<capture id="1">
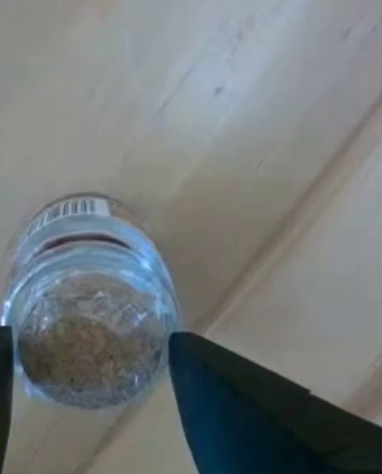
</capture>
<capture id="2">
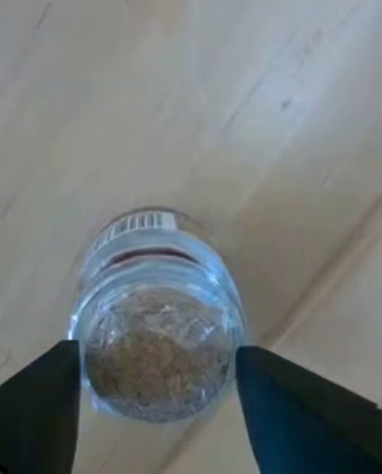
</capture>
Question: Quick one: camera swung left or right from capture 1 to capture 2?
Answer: left

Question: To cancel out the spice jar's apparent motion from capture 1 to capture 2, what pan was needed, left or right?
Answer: right

